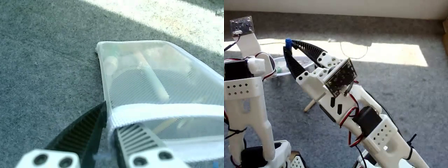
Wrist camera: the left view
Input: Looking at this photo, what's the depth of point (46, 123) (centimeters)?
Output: Approximately 27.8 centimeters.
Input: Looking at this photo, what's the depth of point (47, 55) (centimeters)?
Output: Approximately 28.6 centimeters.
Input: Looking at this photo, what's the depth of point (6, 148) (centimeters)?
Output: Approximately 27.4 centimeters.
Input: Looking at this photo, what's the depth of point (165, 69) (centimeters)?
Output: Approximately 25.6 centimeters.
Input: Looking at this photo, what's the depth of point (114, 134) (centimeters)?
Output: Approximately 10.3 centimeters.
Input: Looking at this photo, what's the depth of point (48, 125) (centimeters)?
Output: Approximately 27.8 centimeters.
